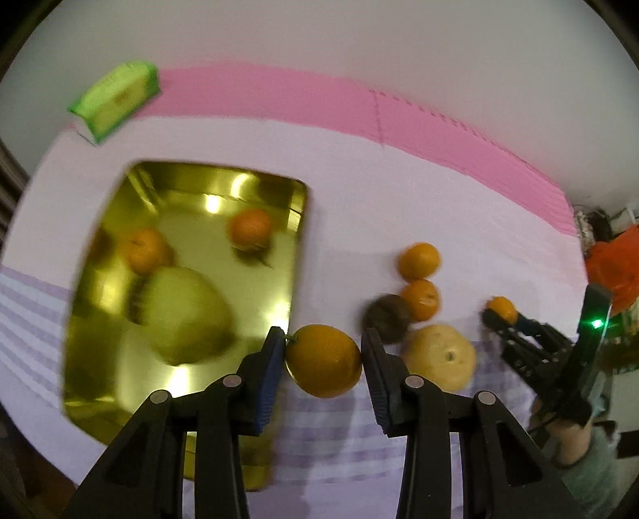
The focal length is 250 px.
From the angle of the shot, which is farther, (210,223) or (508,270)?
(508,270)

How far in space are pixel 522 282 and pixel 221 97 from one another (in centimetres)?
51.9

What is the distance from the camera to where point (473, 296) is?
24.9cm

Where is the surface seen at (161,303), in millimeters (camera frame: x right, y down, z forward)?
(-94, 25, 126)

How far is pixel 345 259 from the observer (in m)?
0.231

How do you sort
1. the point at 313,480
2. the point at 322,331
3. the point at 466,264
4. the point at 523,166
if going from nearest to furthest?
the point at 322,331
the point at 313,480
the point at 466,264
the point at 523,166

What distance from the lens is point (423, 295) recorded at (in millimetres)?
204

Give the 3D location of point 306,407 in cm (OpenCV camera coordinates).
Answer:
(-1.1, 11.9, 17.5)

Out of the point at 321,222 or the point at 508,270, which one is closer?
the point at 321,222

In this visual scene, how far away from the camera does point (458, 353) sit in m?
0.163

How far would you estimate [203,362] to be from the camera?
0.563 feet

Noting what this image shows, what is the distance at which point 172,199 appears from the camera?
0.704 feet

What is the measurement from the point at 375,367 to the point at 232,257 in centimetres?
16.0

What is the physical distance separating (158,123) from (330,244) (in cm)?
28.6

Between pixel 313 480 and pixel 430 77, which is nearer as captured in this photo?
pixel 313 480

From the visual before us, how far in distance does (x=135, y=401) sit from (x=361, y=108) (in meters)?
0.452

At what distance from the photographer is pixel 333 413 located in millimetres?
177

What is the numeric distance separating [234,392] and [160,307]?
87mm

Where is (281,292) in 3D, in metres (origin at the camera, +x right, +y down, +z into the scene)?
(-0.032, 0.028, 0.207)

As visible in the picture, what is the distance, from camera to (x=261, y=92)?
0.301 metres

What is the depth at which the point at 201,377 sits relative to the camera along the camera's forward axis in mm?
167

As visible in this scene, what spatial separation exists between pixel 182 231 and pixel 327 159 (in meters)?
0.175

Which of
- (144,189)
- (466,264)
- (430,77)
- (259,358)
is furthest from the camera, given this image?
(430,77)
